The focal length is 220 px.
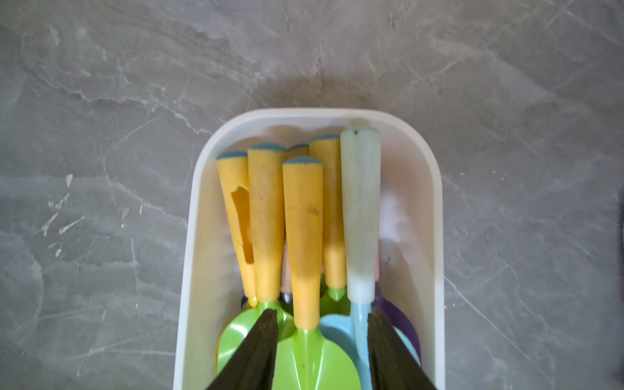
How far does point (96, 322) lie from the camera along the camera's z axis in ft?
0.688

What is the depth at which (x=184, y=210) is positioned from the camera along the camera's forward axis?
0.215 metres

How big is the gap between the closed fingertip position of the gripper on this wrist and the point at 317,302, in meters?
0.052

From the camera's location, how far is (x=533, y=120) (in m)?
0.207

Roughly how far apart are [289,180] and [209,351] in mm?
137

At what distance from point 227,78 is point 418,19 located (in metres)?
0.203

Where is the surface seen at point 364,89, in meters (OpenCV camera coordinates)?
(0.046, -0.098, 0.218)

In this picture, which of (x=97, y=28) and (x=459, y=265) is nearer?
(x=459, y=265)

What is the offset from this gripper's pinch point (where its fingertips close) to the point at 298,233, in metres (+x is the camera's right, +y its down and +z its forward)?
(-0.013, -0.029, 0.041)

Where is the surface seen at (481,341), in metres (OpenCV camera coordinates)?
(0.142, 0.118, 0.191)

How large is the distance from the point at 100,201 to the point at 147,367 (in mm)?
156

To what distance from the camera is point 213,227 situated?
0.164 metres

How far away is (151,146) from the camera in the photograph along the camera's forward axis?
0.732ft

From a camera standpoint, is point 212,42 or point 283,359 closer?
point 283,359

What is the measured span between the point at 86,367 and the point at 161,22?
329mm

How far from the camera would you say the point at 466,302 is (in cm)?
19.5

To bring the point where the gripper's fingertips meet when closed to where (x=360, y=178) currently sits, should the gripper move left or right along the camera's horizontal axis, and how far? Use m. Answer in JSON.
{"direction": "right", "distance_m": 0.025}

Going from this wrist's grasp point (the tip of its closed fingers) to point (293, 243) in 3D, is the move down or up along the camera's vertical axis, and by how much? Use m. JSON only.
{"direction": "up", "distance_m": 0.023}

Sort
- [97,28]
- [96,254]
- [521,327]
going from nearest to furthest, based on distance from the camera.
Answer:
[521,327] → [96,254] → [97,28]

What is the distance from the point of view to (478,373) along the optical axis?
7.45 inches

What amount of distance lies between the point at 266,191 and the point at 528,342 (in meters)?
0.252

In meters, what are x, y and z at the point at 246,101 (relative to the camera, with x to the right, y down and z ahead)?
(-0.072, -0.090, 0.223)

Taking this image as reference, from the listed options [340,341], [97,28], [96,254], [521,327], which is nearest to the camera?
[340,341]

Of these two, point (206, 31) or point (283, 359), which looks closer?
point (283, 359)

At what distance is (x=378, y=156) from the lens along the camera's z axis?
0.441 feet

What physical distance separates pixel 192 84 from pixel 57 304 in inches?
9.46

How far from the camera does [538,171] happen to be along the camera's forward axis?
20.2 cm
